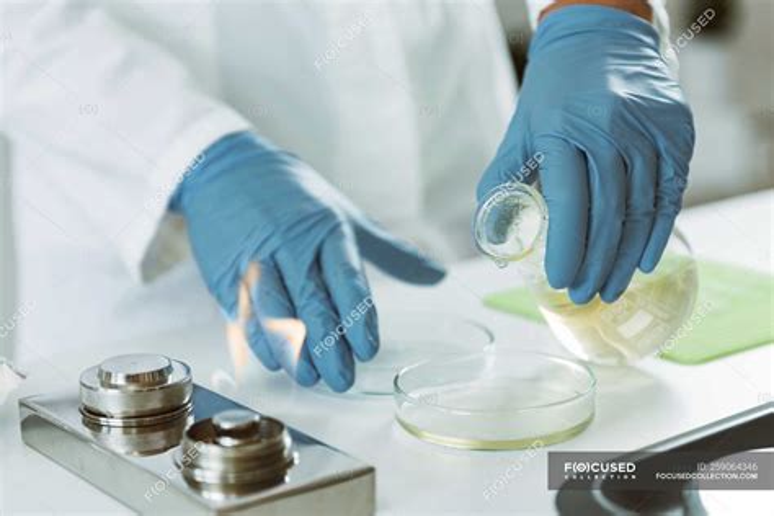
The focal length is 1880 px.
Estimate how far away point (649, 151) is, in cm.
99.6
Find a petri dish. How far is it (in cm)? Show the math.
Location: (495, 399)
Opposite edges: (395, 400), (593, 397)
Size in the image = √((593 − 395)² + (400 − 397)²) = 198 px
True size ≈ 10.1 cm
Distance from the camera = focal length × true size ÷ size in the image = 1880 × 10.1 ÷ 198 = 95.9 cm
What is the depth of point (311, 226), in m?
1.057
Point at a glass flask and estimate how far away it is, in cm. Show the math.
Location: (596, 317)
Opposite edges: (475, 217), (676, 333)
Size in the image = √((676 − 475)² + (333 − 217)²) = 232 px
True size ≈ 12.2 cm
Distance from the camera = focal length × true size ÷ size in the image = 1880 × 12.2 ÷ 232 = 98.9 cm
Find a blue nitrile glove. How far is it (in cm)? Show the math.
Location: (600, 146)
Opposite edges: (593, 8), (606, 299)
Size in the image = √((606 − 593)² + (299 − 8)²) = 291 px
True size ≈ 15.4 cm
Distance from the camera = focal length × true size ÷ size in the image = 1880 × 15.4 ÷ 291 = 99.5 cm
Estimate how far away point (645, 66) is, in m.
1.053
